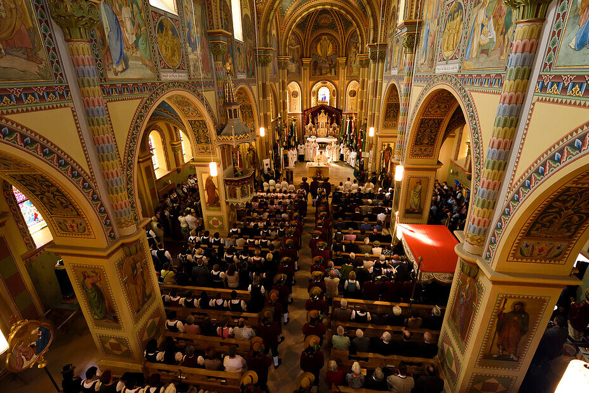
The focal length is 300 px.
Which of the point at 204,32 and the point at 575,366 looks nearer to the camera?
the point at 575,366

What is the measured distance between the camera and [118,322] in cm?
685

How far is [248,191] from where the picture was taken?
41.5ft

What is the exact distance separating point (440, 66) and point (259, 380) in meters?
8.92

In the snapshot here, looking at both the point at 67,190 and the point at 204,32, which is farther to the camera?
the point at 204,32

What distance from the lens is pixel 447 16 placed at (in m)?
7.64

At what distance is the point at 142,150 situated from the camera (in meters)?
14.3

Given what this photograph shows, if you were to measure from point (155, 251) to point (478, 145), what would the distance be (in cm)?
1002

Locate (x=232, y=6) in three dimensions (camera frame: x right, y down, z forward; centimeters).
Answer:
(-293, -892, 1362)

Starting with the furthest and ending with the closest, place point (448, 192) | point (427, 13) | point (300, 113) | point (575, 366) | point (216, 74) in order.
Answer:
1. point (300, 113)
2. point (448, 192)
3. point (216, 74)
4. point (427, 13)
5. point (575, 366)

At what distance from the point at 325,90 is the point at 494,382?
33.5 m

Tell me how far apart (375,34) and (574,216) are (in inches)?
633

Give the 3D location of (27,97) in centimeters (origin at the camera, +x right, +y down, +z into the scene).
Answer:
(-412, -153, 449)

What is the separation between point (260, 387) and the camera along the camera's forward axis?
630cm

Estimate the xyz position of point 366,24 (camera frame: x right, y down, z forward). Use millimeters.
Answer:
(5189, -12416, 20993)

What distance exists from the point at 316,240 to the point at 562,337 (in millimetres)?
6614

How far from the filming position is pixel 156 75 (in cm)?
774

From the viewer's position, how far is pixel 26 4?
450 cm

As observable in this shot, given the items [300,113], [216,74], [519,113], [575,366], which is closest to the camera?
[575,366]

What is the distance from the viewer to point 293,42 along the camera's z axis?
103 ft

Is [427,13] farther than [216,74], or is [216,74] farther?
[216,74]

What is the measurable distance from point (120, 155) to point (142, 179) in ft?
28.5

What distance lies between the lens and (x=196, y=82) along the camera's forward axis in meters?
9.94
